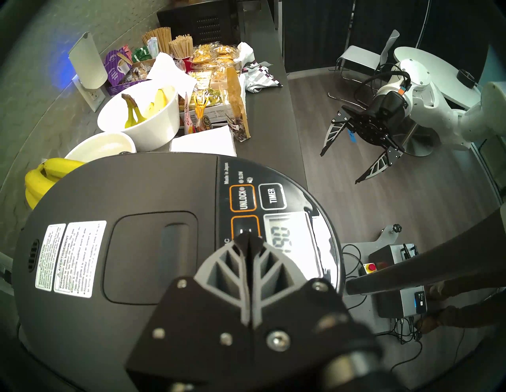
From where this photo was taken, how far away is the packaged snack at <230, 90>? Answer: About 50.5 cm
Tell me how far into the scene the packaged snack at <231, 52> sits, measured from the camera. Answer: About 74.7 cm
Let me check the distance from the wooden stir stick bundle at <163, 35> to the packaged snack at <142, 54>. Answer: About 19.9 cm
